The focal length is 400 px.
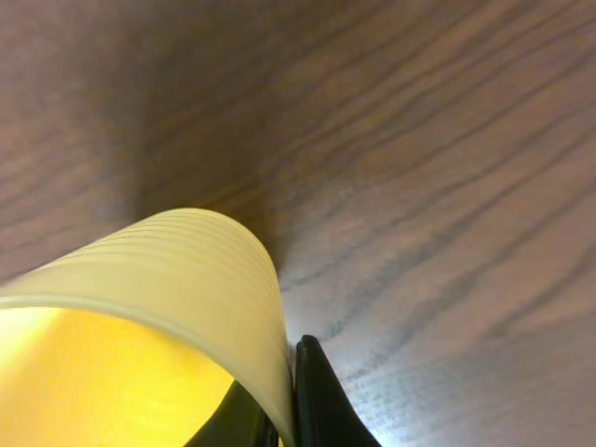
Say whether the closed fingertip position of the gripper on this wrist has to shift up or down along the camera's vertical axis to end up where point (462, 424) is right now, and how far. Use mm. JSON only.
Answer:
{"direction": "down", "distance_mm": 48}

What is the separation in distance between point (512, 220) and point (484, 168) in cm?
2.2

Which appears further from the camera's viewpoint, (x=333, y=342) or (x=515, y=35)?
(x=333, y=342)

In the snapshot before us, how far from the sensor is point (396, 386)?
0.16 metres

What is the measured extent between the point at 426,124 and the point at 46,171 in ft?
0.45

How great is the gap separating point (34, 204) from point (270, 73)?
100 millimetres

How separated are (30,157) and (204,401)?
0.353 feet

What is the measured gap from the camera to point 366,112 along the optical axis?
5.53 inches

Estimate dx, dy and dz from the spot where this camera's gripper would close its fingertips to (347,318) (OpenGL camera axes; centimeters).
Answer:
(2.3, -0.2, -6.2)

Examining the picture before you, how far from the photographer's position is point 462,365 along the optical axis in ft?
0.53

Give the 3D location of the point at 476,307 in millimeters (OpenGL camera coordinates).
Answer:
(68, -32, -156)

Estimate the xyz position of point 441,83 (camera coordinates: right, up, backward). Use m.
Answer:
(0.049, 0.048, -0.139)

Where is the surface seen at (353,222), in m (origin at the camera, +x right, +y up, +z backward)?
(0.020, 0.000, -0.149)

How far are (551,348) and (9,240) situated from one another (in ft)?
0.70

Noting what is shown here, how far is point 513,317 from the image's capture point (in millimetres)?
157

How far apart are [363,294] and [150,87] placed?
0.354 ft

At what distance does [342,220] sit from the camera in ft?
0.49

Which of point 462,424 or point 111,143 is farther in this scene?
point 462,424

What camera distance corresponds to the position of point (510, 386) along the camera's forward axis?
164 mm

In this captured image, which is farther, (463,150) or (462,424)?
(462,424)

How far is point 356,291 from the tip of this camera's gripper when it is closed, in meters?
0.07

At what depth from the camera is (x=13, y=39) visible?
135mm

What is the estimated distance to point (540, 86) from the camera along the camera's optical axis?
139 mm

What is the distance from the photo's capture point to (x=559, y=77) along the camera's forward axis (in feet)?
0.46

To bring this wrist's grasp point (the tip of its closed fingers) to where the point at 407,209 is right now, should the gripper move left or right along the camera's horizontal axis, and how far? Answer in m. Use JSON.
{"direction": "right", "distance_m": 0.044}
